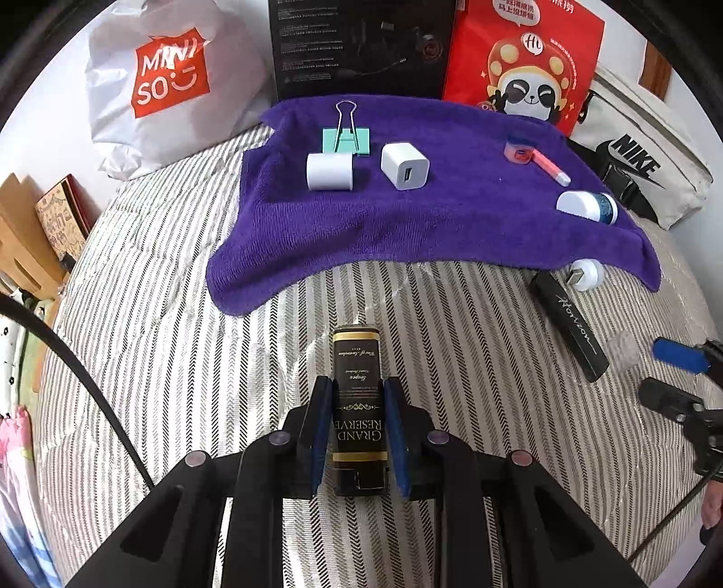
Looking at this photo, what's the depth of the spot at pixel (x=479, y=181), in centimetres? Answer: 20.4
Measure the spot at pixel (x=145, y=351) to the spot at pixel (x=479, y=181), straight line. Measure in centimetres. Answer: 28.2
How far is the spot at pixel (x=145, y=351) from me, looking through this camera, in centimetres? Answer: 13.3
How far is the spot at pixel (x=476, y=528) from where the picture was taken, in centimetres? Answer: 4.3
Tell me the distance from the camera to the spot at pixel (x=430, y=454). Measure in centimetres. Answer: 7.3
quick check: the spot at pixel (x=489, y=149) or the spot at pixel (x=204, y=119) closer to cam? Answer: spot at pixel (x=204, y=119)
What's the z-distance of the spot at pixel (x=535, y=167) from the camera, in centimetres? Answer: 23.3
